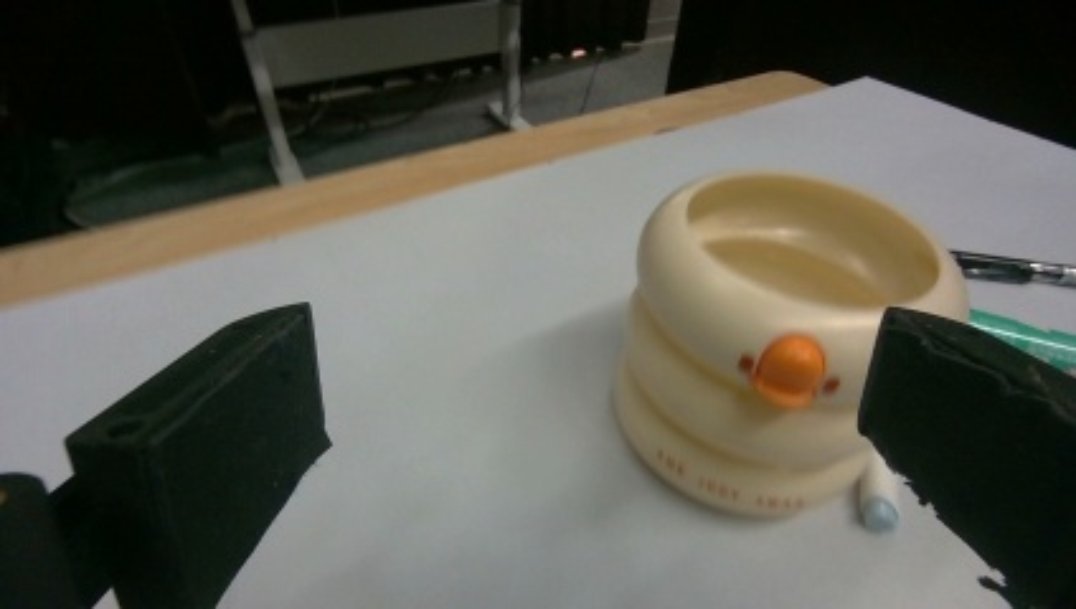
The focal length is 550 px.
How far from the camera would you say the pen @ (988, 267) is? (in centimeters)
~32.2 cm
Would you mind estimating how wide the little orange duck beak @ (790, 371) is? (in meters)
~0.016 m
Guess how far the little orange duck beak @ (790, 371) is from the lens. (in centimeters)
~14.8 cm
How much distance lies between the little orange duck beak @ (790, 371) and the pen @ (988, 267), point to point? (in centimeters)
~26.6 cm
